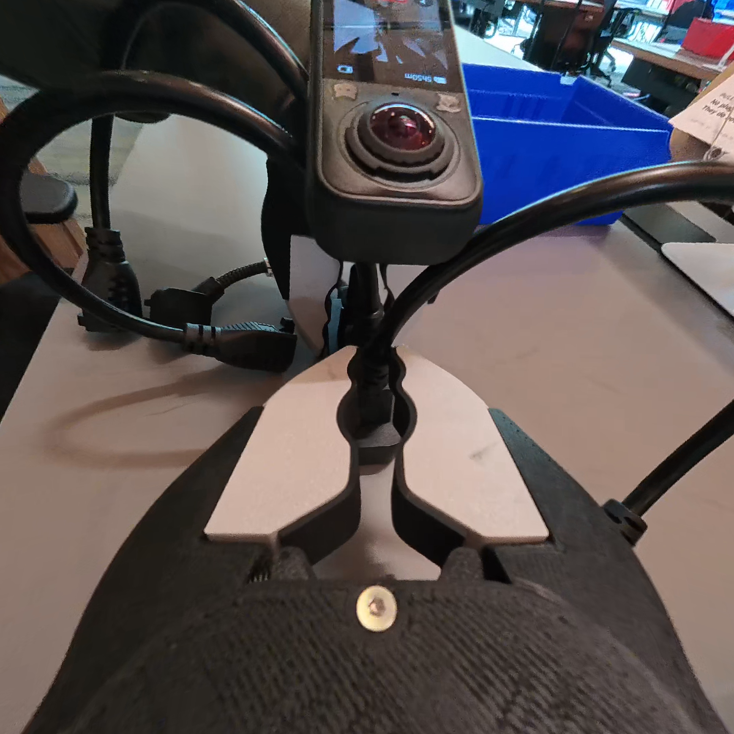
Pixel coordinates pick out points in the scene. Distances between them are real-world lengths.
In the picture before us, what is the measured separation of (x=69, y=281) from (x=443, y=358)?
0.213m

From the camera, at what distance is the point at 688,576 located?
17.2cm

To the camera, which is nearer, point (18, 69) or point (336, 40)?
point (336, 40)

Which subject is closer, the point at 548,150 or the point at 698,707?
the point at 698,707

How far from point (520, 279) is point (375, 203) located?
0.964 feet

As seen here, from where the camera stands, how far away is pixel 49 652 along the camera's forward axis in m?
0.137

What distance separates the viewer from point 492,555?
61mm

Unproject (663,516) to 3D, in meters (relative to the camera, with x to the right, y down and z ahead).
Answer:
(0.172, 0.087, 0.191)

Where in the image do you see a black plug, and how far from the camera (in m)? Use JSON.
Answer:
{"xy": [375, 430], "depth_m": 0.185}

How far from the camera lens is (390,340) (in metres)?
0.130

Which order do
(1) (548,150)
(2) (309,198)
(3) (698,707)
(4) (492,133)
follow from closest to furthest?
(3) (698,707) → (2) (309,198) → (4) (492,133) → (1) (548,150)

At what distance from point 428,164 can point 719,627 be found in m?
0.247

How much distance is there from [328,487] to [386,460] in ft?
0.421

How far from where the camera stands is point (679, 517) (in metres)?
0.191

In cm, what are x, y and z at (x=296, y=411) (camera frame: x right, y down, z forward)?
(-1.9, 1.2, 9.3)

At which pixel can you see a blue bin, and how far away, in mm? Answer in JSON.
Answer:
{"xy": [563, 141], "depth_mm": 316}

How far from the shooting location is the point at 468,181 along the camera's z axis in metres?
0.082

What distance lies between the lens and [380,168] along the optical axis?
0.079m

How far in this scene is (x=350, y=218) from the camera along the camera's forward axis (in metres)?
0.080
